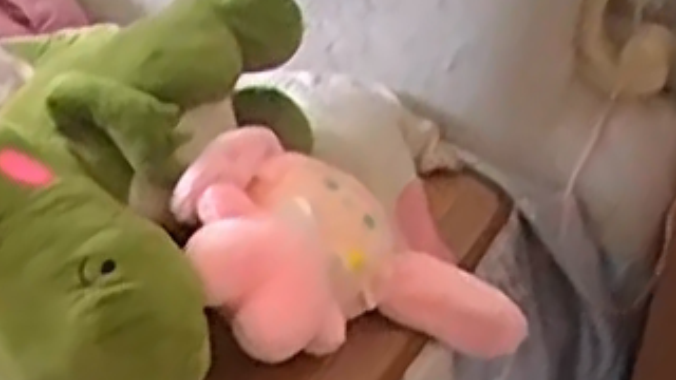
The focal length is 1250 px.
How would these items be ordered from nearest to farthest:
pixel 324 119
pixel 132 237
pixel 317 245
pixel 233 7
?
1. pixel 132 237
2. pixel 317 245
3. pixel 233 7
4. pixel 324 119

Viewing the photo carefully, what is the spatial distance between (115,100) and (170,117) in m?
0.045

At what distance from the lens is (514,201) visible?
1263 millimetres

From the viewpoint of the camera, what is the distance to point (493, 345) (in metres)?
1.016

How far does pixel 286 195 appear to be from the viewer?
0.922 meters

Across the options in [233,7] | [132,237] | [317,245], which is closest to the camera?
[132,237]

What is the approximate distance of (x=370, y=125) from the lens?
1205mm

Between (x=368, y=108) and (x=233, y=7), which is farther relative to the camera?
(x=368, y=108)

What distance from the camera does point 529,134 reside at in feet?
4.606

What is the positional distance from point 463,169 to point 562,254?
131 mm

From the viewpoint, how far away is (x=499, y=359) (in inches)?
41.98

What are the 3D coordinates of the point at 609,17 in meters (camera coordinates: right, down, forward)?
(0.269, -0.171, 1.251)

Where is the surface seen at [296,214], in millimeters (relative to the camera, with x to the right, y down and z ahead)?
(-30, 18, 904)

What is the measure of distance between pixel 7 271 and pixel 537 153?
78.8 cm

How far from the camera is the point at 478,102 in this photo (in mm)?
1353

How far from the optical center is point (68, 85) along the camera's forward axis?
0.917 metres

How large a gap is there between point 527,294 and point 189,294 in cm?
46.1

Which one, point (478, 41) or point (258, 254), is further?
point (478, 41)

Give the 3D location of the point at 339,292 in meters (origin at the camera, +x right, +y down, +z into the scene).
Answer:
(0.001, 0.077, 0.934)

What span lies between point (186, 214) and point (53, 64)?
194 millimetres

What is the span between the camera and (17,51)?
119.0 cm

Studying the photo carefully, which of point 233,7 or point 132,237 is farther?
point 233,7

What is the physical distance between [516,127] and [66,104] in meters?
0.626
